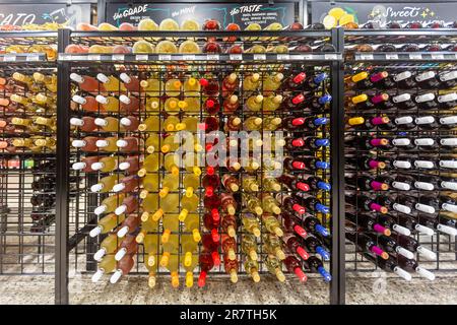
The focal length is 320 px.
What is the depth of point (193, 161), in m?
1.337
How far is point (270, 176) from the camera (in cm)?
148.9
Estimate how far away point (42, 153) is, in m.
1.642
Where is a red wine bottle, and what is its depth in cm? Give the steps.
Pixel: (388, 265)
Endpoints: (364, 254), (411, 277)
Size in pixels = √((411 − 364)² + (277 − 254)²) = 52 px
Real size ≈ 21.7 cm
Depth = focal length × real size ÷ size in pixels = 320 × 21.7 ÷ 52 = 133.5 cm
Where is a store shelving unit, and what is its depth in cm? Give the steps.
Pixel: (182, 64)
Endpoints: (58, 172), (340, 66)
Size in pixels = √((340 − 58)² + (172 − 66)²) = 301 px
Real size ≈ 122.9 cm
Depth = focal length × real size ÷ size in pixels = 320 × 122.9 ÷ 301 = 130.7 cm
